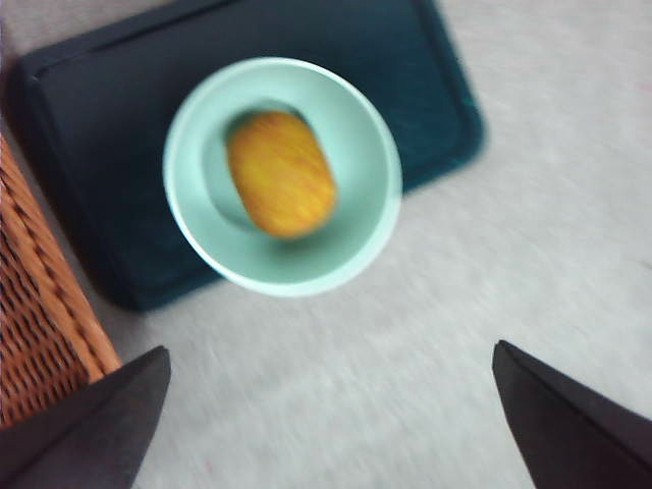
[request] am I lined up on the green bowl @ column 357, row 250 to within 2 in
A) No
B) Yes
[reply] B
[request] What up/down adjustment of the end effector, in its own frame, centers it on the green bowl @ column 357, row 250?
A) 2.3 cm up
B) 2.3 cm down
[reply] B
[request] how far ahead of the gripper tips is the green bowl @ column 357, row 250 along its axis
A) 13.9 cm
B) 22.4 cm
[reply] A
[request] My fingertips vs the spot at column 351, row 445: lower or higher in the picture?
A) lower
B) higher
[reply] B
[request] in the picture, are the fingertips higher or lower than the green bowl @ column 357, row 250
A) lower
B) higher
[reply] A
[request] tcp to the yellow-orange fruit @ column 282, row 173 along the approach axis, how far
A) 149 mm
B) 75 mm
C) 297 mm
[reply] A
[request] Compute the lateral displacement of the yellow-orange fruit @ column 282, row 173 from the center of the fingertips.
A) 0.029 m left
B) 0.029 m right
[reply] A
